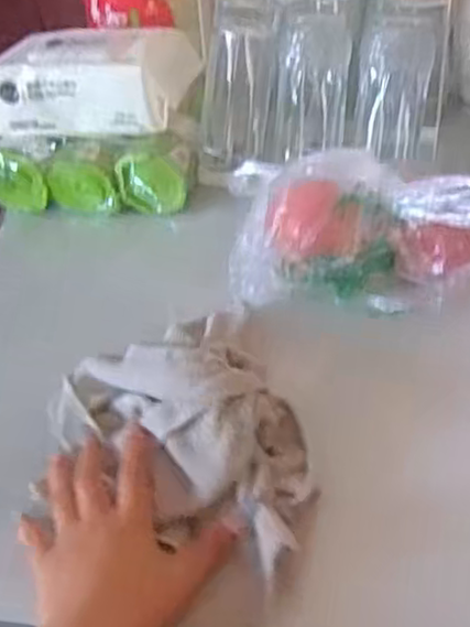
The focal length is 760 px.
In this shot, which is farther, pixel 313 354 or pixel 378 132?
pixel 378 132

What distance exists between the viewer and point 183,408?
47.1cm

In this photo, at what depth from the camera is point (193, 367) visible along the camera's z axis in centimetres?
50.3

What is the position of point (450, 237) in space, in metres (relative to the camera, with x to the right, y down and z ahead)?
(0.167, -0.058, 0.582)

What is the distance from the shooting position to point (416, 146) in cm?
69.1

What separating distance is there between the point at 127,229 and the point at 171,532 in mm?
380

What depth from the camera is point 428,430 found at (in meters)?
0.605

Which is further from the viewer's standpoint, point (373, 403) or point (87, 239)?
point (87, 239)

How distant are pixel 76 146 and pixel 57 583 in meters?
0.465

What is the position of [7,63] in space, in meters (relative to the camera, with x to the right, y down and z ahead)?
(-0.219, -0.241, 0.759)

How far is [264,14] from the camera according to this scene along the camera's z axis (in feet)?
2.170

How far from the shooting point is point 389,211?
59.9cm

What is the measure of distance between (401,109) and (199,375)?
0.333 m

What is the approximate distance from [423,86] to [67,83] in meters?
0.332

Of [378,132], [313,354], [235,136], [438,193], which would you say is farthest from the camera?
[235,136]

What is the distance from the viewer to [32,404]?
2.232ft

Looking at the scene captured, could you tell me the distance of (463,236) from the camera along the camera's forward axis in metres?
0.585

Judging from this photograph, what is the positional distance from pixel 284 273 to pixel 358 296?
6.3 centimetres

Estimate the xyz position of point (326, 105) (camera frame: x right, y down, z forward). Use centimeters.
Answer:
(8.4, -18.7, 69.4)

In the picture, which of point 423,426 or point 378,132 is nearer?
point 423,426

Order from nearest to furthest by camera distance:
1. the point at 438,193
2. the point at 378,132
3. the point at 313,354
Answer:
the point at 438,193 → the point at 313,354 → the point at 378,132

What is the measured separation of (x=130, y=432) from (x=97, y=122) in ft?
1.198

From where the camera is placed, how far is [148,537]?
0.448m
